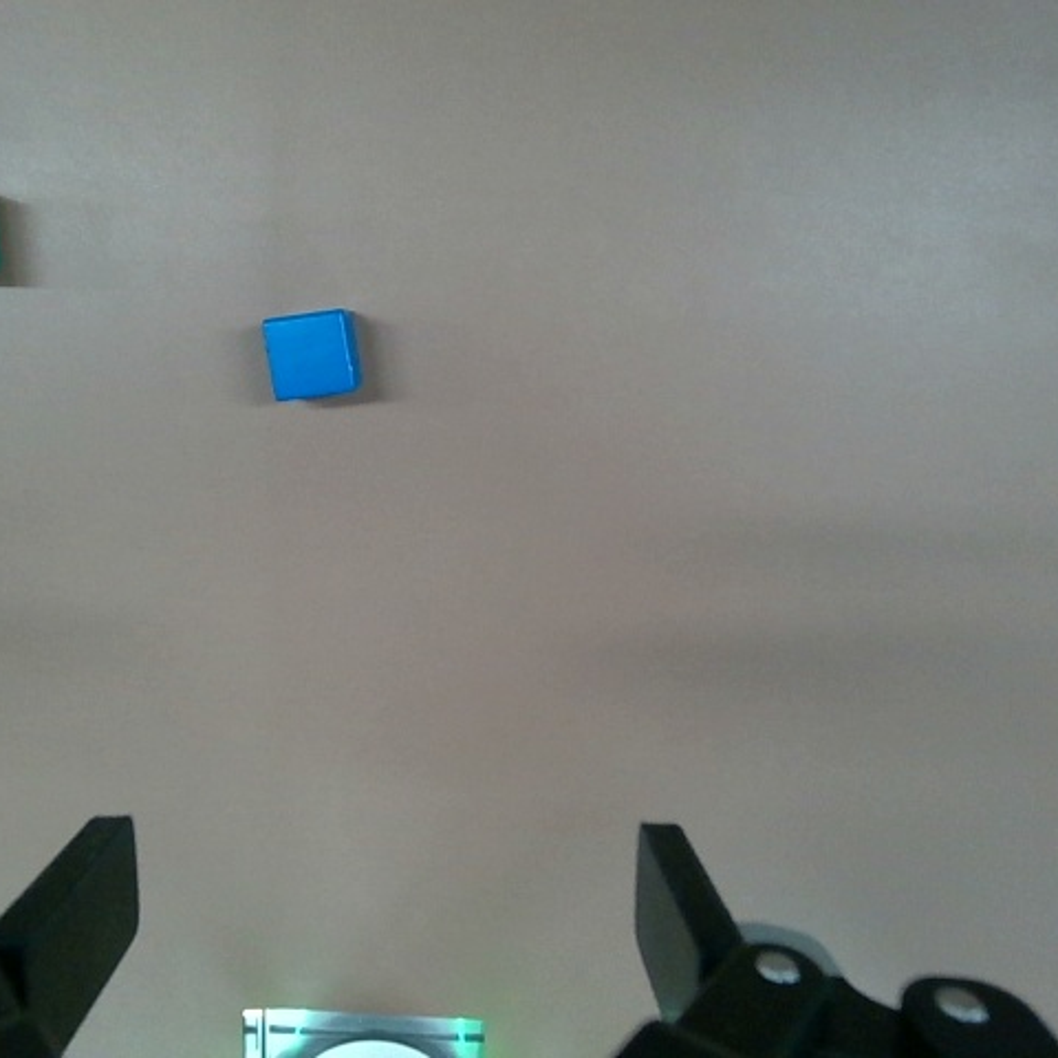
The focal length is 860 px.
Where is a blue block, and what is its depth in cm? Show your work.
Pixel: (311, 358)
Endpoints: (266, 362), (358, 349)
Size in pixels = sqrt((358 - 266)^2 + (362 - 349)^2) = 93 px
Physical size: about 5.6 cm
Distance from the camera = focal length * physical size / size in pixels = 860 * 5.6 / 93 = 51.8 cm
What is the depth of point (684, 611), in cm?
60.3
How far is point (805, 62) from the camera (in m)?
0.517
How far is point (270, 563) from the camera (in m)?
0.595
